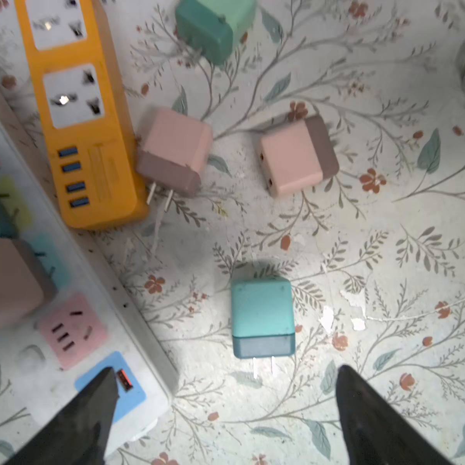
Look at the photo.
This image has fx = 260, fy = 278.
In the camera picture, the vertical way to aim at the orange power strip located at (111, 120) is up.
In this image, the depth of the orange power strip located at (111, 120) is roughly 167 mm.
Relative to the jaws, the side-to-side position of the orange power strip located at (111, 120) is 73 mm left.
